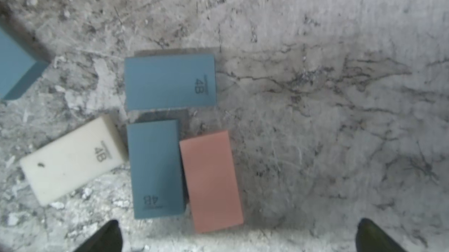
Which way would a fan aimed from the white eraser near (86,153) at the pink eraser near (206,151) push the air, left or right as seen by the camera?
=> Right.
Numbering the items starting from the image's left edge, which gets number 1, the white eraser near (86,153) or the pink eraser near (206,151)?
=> The white eraser.
